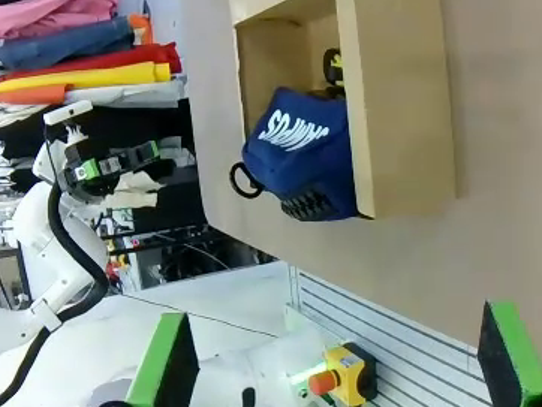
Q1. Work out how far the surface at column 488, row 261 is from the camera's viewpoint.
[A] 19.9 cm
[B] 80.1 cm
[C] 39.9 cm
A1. [C] 39.9 cm

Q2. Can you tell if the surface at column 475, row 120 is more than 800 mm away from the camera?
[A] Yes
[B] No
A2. [B] No

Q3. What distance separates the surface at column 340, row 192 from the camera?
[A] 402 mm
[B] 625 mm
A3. [A] 402 mm

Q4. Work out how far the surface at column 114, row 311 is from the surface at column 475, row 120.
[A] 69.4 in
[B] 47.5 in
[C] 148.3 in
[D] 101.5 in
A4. [A] 69.4 in

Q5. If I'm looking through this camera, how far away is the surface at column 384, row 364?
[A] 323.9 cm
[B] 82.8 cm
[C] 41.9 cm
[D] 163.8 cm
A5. [B] 82.8 cm

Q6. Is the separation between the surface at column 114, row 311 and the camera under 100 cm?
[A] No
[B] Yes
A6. [A] No

